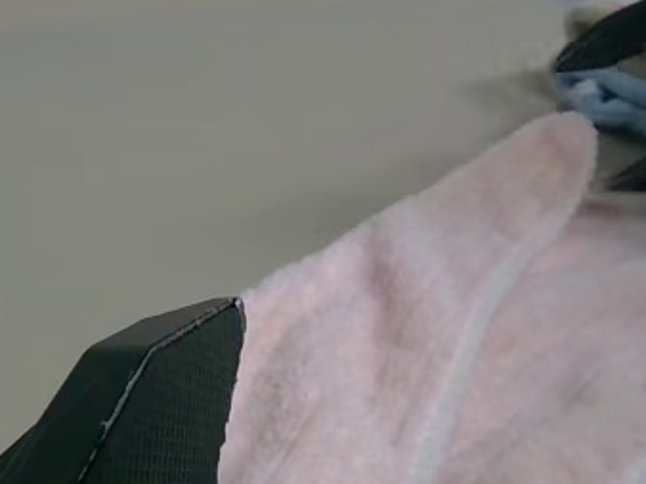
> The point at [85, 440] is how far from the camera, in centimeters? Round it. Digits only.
7
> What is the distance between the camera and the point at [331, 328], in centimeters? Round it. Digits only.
25
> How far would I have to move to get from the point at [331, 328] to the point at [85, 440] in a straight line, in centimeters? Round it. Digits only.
19
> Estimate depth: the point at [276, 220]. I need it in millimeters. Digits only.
325
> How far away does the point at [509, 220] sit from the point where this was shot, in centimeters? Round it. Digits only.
32
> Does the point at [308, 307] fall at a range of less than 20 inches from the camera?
Yes.
